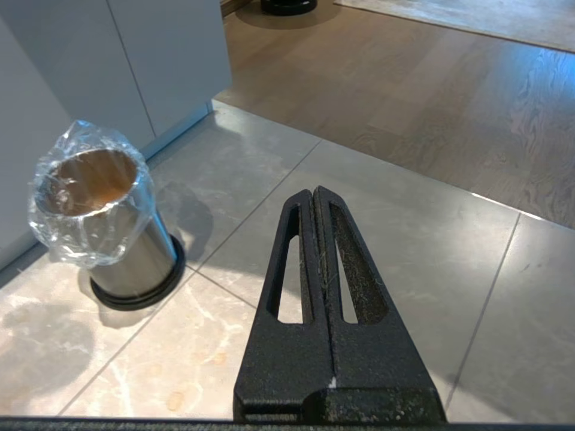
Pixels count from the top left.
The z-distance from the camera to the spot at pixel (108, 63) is 89 centimeters.
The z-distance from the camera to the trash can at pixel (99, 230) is 67 centimeters.
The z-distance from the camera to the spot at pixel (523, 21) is 169 centimeters.
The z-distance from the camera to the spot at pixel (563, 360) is 74 centimeters.
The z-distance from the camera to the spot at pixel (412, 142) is 119 centimeters.
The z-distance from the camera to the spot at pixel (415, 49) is 157 centimeters.
